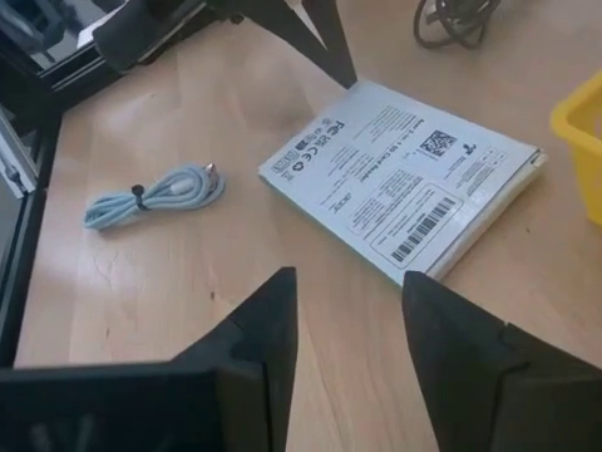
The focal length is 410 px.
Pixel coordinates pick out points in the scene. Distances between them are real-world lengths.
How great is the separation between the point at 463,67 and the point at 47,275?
0.302 m

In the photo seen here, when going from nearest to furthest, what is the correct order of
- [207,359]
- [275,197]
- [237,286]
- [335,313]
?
[207,359]
[335,313]
[237,286]
[275,197]

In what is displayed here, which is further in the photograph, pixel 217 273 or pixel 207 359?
pixel 217 273

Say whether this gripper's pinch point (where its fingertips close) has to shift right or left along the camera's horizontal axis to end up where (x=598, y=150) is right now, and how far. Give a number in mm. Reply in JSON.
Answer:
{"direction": "right", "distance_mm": 68}

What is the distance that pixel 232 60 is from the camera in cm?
34.5

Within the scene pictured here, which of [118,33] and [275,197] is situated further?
[275,197]

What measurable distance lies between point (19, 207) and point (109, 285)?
0.161 meters

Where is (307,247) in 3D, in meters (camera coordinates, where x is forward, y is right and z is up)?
(0.207, 0.004, -0.011)

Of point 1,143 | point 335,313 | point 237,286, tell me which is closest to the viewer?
point 335,313

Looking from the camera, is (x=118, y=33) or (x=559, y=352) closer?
(x=559, y=352)

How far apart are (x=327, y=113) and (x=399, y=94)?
0.042 metres

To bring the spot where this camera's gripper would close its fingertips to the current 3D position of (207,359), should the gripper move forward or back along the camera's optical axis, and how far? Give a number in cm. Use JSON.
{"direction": "back", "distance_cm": 4.7}

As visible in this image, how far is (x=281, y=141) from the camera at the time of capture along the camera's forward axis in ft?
0.859

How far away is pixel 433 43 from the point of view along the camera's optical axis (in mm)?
247

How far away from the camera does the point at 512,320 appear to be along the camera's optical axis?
0.148 metres

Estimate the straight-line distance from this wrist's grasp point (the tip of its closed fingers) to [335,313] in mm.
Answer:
76

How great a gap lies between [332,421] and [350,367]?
2.1cm

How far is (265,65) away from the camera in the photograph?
319 mm

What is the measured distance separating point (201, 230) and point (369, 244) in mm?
115

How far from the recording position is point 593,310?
0.453 feet

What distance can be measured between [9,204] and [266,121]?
0.813 ft

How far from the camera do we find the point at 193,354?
63 millimetres

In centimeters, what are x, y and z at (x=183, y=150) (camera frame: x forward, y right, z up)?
(30.3, -8.5, 5.5)

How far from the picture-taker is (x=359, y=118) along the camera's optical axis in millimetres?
222

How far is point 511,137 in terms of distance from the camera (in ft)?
0.625

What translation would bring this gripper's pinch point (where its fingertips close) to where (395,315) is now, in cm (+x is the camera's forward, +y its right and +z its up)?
(6.1, 2.2, -1.9)

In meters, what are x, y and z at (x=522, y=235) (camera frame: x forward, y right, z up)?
(0.163, 0.092, -0.004)
